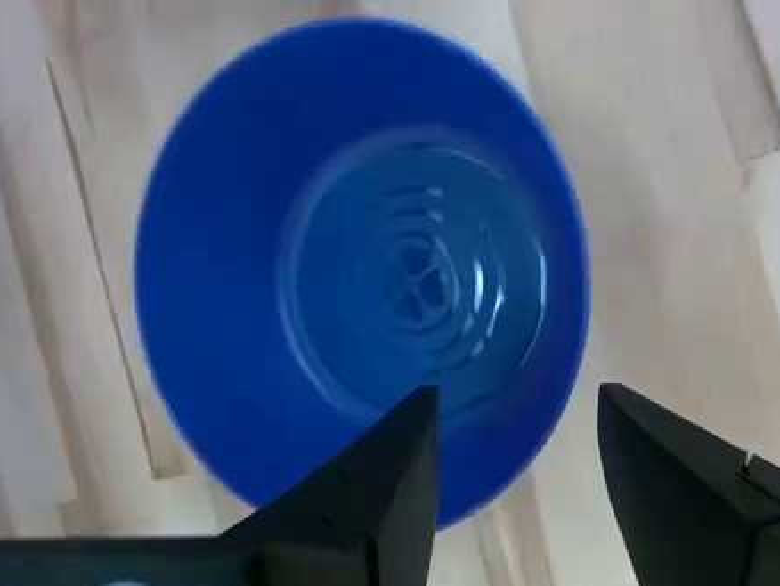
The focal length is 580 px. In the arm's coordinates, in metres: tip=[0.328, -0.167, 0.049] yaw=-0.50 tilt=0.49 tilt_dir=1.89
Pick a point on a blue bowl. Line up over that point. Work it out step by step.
Blue bowl: at (362, 269)
Where the gripper would land: (558, 402)
Error right in the image: about -0.071 m
Error up in the image: about 0.032 m
Image right, in the arm's axes = (cos(yaw), sin(yaw)) = (cos(-0.50), sin(-0.50)) = (0.878, -0.479)
Image up, in the arm's axes = (-sin(yaw), cos(yaw)) = (0.479, 0.878)
Move = error right * image right + error up * image up = -0.071 * (0.878, -0.479) + 0.032 * (0.479, 0.878) = (-0.047, 0.062) m
Target = tip + move = (0.328, -0.167) + (-0.047, 0.062) = (0.281, -0.105) m
Length of the move = sqrt((-0.047)^2 + 0.062^2) = 0.078 m
Already lined up (within 0.02 m)? 0.078 >= 0.02, so no
